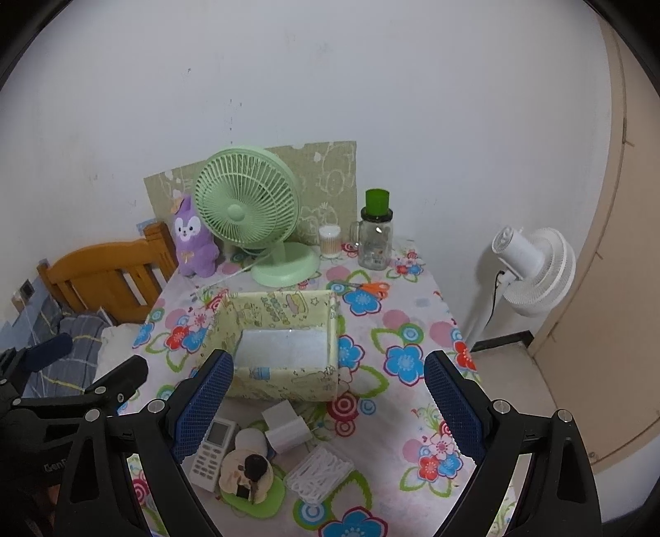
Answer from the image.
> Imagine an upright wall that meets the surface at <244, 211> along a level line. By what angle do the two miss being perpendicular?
83°
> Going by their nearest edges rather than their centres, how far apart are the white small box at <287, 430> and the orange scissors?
293 mm
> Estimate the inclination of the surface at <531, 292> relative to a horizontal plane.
64°
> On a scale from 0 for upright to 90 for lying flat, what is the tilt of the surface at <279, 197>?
2°
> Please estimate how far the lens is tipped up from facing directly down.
53°
